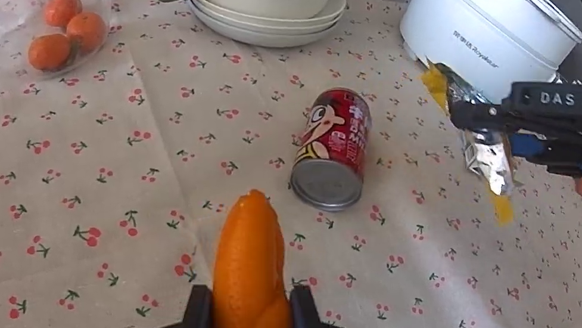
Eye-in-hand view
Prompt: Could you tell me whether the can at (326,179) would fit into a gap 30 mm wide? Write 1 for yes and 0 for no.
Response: 0

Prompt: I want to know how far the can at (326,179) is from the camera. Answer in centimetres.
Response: 24.1

